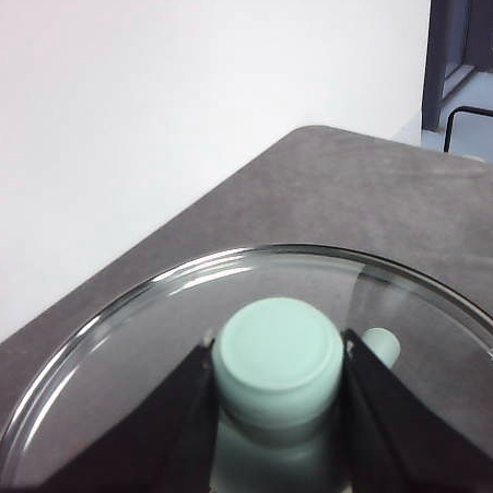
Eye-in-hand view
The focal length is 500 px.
Prompt: What gripper opening do I need for the mint-green knob @ column 278, row 350, in cm? No need to be exact. Answer in a sentence.
Response: The width across the mint-green knob @ column 278, row 350 works out to 3 centimeters.

